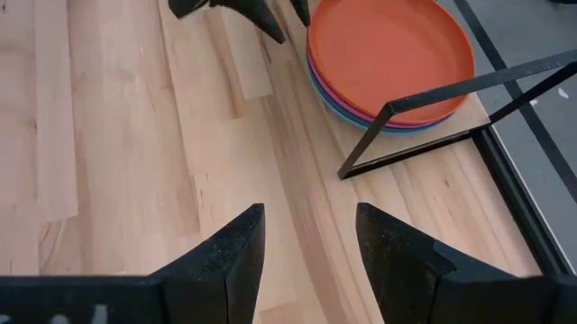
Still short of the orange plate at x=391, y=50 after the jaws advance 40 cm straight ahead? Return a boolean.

false

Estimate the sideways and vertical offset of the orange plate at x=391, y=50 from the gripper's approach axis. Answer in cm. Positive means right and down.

[11.6, -5.9]

